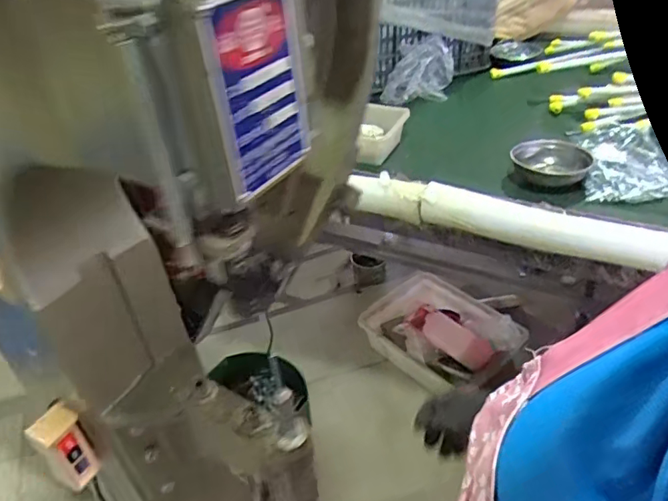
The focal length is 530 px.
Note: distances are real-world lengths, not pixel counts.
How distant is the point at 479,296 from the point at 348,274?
55.7cm

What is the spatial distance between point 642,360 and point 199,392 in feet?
1.631

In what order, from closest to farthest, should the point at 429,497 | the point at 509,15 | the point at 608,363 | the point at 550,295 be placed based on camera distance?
the point at 608,363
the point at 429,497
the point at 509,15
the point at 550,295

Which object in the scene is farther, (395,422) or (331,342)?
(331,342)

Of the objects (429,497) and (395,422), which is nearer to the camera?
(429,497)

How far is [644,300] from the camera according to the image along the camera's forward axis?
0.879 ft

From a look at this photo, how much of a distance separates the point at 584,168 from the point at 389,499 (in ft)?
3.358

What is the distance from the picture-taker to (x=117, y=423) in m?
0.657

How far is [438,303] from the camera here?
2.149m

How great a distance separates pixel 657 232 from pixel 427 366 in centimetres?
97.9

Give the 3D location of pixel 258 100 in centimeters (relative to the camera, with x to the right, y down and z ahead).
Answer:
(-4.4, -8.7, 30.7)

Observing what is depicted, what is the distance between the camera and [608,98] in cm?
126.0

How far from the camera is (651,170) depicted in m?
1.024

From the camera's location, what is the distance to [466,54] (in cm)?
160.5

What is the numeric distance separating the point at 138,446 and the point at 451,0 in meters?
1.366

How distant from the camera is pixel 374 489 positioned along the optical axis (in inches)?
59.35

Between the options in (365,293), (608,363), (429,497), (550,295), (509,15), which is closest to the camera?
(608,363)

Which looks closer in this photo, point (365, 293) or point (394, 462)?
point (394, 462)

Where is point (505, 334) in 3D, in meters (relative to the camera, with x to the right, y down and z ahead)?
(0.563, 0.275, 1.743)

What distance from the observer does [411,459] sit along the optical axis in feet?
5.105

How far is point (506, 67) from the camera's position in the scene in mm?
1608

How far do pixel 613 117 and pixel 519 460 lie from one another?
1157 mm

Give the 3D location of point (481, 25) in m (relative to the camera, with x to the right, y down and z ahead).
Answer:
(0.440, -0.672, 1.585)
